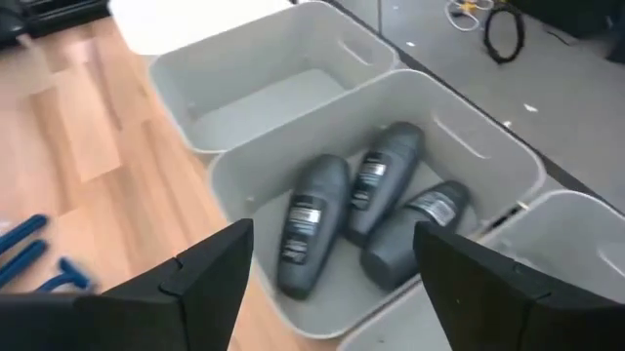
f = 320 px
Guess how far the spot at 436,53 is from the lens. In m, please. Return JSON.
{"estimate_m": 1.791}
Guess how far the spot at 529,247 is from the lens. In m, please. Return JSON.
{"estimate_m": 0.229}
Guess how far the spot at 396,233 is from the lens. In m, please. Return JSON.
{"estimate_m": 0.213}
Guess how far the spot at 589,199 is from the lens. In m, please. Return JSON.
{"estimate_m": 0.180}
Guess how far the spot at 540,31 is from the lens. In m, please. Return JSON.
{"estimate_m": 1.876}
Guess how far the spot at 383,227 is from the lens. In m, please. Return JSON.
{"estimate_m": 0.221}
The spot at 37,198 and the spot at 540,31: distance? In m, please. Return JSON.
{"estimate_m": 2.445}
